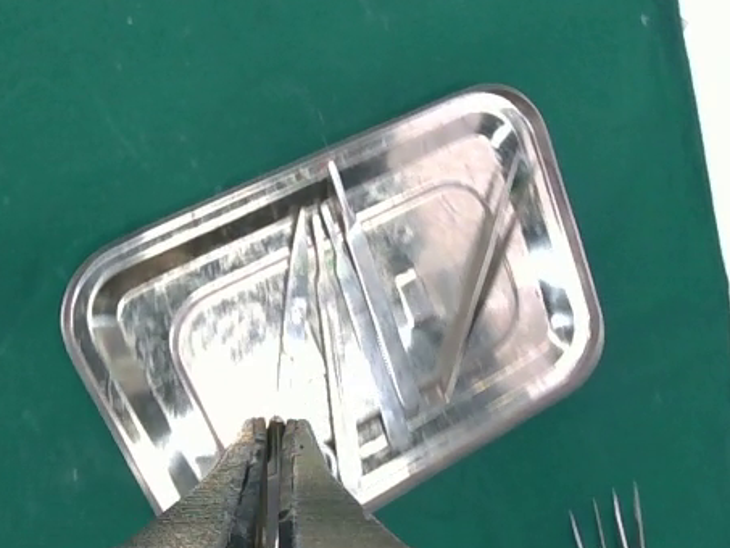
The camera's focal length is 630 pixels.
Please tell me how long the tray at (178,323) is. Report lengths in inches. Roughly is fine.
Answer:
10 inches
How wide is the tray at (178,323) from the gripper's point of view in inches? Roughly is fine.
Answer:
7 inches
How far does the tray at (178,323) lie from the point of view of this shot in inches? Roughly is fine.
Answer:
11 inches
